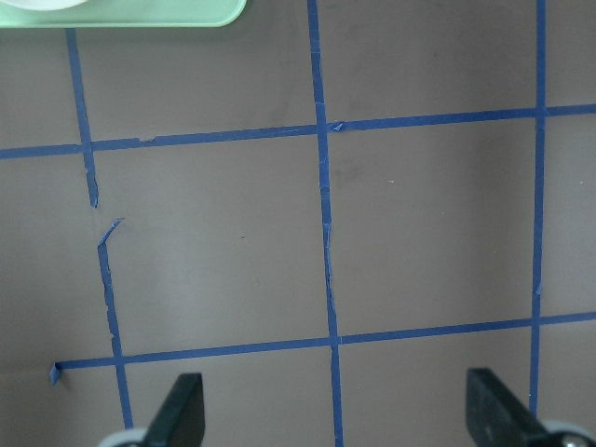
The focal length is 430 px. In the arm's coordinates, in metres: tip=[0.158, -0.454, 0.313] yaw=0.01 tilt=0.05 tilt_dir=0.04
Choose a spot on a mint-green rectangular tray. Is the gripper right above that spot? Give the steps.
Mint-green rectangular tray: pixel (96, 13)
Where the gripper would land: (298, 248)
Error right in the image: about -0.192 m
Error up in the image: about 0.241 m
Image right, in the arm's axes = (cos(yaw), sin(yaw)) = (cos(0.01), sin(0.01)) = (1.000, 0.010)
Image up, in the arm's axes = (-sin(yaw), cos(yaw)) = (-0.010, 1.000)
Move = error right * image right + error up * image up = -0.192 * (1.000, 0.010) + 0.241 * (-0.010, 1.000) = (-0.194, 0.239) m
Goal = tip + move = (0.158, -0.454) + (-0.194, 0.239) = (-0.036, -0.215) m
Length of the move = sqrt((-0.194)^2 + 0.239^2) = 0.308 m
Lined up (within 0.02 m)? 0.308 >= 0.02, so no
